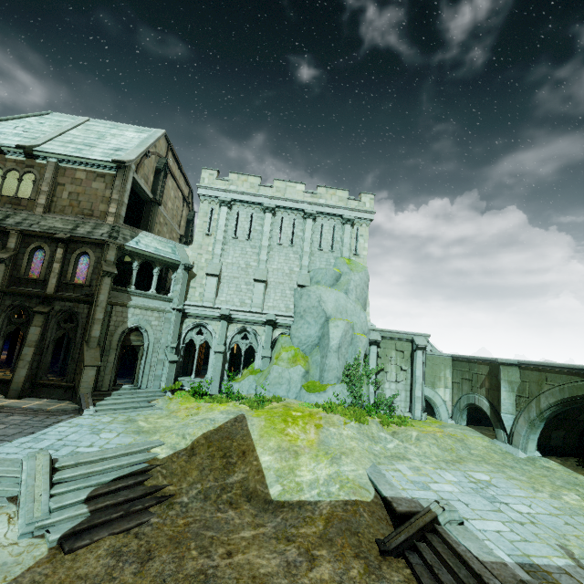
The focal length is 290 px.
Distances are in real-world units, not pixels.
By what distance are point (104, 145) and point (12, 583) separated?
23.3m

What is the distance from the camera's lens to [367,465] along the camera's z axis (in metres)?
11.9

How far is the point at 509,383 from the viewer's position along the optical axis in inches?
656

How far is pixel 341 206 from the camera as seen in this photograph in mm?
23156

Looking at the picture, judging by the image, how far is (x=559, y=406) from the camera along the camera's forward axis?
46.1 feet

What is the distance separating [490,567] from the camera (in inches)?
267

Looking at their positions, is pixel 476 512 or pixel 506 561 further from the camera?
pixel 476 512

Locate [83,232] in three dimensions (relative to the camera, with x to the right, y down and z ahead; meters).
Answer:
(-12.51, -3.59, 17.52)

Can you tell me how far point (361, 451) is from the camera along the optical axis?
42.5 feet

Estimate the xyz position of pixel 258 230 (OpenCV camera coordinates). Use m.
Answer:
(-2.57, -4.75, 22.53)

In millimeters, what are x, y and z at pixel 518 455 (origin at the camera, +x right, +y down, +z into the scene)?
(11934, 8620, 15367)

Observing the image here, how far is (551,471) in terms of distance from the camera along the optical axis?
44.9 feet

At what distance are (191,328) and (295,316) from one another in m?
7.46

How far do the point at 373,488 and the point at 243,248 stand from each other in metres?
16.9

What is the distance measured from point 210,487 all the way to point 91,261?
14218mm

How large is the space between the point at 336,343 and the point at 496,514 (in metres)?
10.5

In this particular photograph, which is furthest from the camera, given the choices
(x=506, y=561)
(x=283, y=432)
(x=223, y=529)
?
(x=283, y=432)

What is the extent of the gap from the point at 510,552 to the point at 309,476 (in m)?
6.08

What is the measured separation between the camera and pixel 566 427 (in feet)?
51.5

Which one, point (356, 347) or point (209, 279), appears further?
point (209, 279)

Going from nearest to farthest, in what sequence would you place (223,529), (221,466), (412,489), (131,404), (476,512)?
1. (223,529)
2. (476,512)
3. (412,489)
4. (221,466)
5. (131,404)

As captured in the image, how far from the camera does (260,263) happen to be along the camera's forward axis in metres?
21.9

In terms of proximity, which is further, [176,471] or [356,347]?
[356,347]
